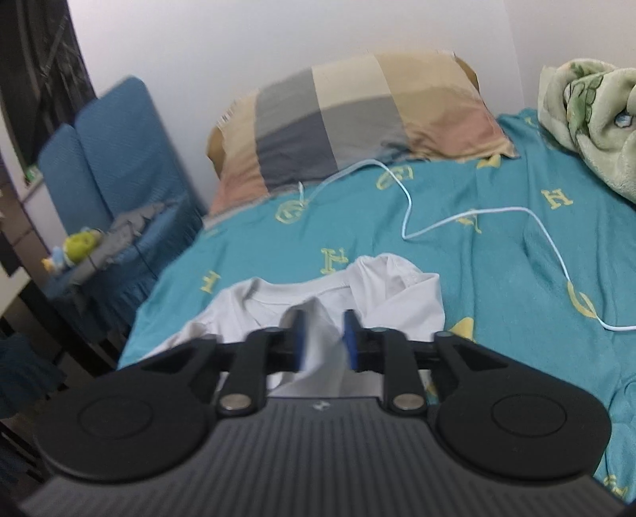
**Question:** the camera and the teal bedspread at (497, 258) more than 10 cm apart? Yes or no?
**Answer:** Yes.

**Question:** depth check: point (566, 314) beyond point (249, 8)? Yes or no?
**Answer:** No.

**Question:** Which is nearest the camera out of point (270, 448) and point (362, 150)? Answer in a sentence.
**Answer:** Point (270, 448) sits closer.

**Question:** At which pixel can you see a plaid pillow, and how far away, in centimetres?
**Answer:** (357, 119), 62.0 cm

